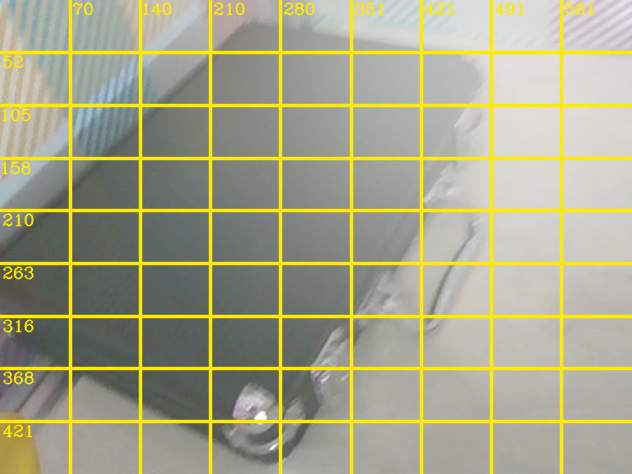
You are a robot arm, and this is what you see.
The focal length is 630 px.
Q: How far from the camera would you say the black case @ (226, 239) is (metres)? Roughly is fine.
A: 0.34 m or so.
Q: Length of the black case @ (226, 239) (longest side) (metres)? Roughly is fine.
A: 0.31 m end to end.
